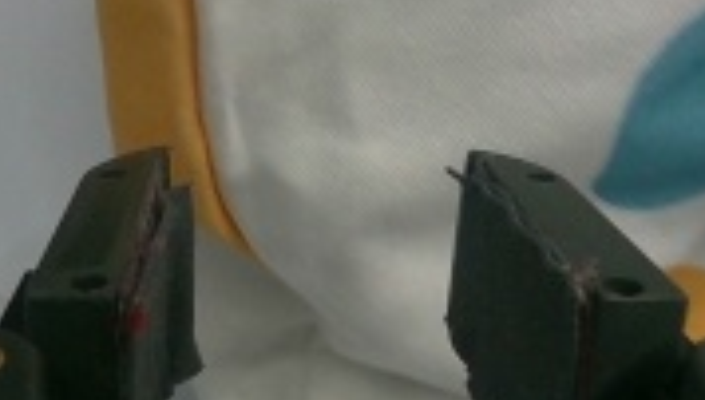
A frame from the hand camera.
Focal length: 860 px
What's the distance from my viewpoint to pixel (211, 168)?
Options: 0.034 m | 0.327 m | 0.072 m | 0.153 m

0.153 m

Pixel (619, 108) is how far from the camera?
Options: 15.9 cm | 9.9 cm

15.9 cm

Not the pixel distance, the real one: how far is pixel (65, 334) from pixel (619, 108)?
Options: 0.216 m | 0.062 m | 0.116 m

0.116 m

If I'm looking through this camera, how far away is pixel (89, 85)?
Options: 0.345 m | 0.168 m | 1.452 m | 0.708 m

0.345 m

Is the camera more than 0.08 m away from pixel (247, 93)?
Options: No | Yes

Yes

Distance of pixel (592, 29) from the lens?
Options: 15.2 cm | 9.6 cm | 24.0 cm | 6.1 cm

15.2 cm

